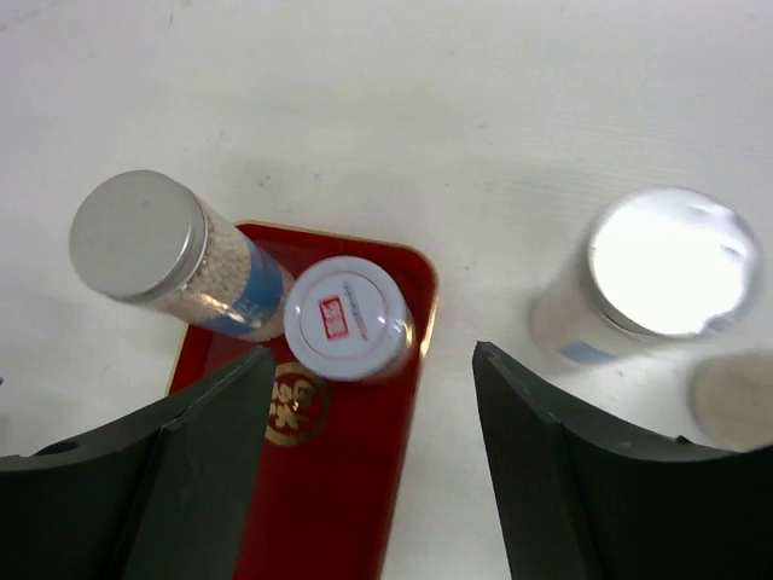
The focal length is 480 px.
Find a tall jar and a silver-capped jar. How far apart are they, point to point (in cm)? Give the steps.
Tall jar: at (182, 259), depth ≈ 19.6 cm
Silver-capped jar: at (664, 259), depth ≈ 17.0 cm
Offset in the image plane ≈ 18.5 cm
Depth offset = 19.6 - 17.0 = 2.6 cm
Straight-line distance = √(offset in the image plane² + depth offset²) = √(18.5² + 2.6²) = 18.7 cm
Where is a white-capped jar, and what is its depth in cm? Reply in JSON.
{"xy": [348, 317], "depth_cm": 17.4}
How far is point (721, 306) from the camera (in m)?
0.164
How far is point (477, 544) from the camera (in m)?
0.291
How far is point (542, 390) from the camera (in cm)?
10.1
